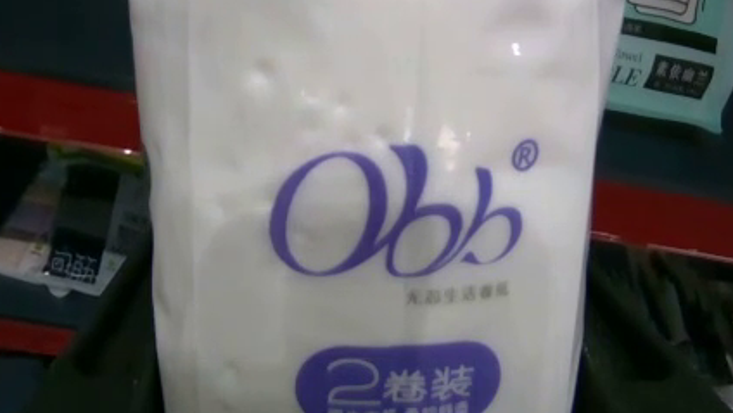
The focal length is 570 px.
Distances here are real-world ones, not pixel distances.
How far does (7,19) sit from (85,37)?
0.050 meters

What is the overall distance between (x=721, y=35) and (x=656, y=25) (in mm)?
46

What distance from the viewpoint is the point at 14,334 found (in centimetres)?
65.5

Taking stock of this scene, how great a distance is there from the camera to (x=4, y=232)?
2.214ft

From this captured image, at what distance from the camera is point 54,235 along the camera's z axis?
2.138 ft

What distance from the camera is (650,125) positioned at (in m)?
0.416

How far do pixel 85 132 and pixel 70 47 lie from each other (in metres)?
0.058

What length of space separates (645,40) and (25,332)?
2.292ft

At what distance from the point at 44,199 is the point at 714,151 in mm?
713

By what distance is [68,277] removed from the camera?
2.102ft

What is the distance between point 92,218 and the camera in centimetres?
67.5

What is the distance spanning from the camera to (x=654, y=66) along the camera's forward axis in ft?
1.280

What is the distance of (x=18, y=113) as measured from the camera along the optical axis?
12.69 inches

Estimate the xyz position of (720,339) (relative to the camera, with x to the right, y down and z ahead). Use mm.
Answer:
(476, 182, 833)

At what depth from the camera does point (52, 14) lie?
353mm

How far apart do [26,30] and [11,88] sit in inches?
1.84

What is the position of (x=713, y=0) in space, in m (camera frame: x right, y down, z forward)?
(0.220, -0.132, 0.401)

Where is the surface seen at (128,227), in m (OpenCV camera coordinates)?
(-0.299, 0.026, 0.691)
